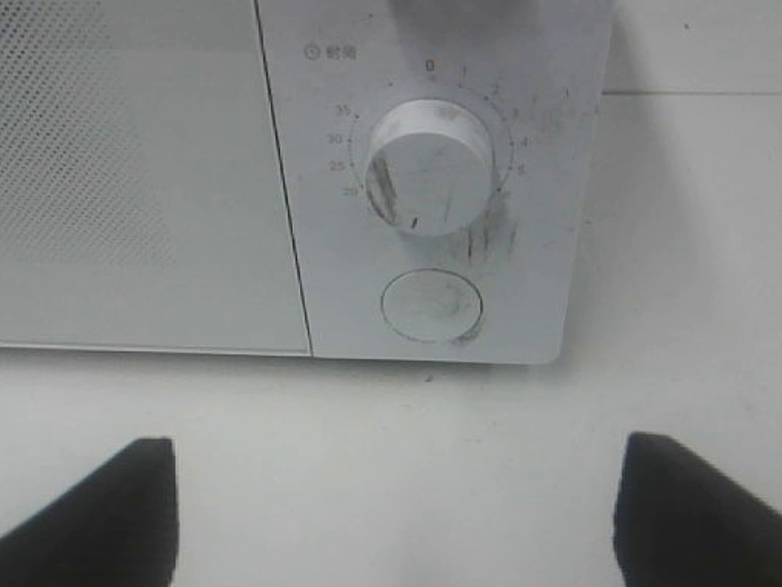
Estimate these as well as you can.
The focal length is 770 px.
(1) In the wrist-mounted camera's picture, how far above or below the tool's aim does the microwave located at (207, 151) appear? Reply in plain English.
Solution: Jog 0.028 m up.
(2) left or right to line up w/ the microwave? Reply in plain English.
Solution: I'm going with left.
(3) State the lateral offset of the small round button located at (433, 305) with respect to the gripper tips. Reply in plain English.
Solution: Something like 0.016 m right.
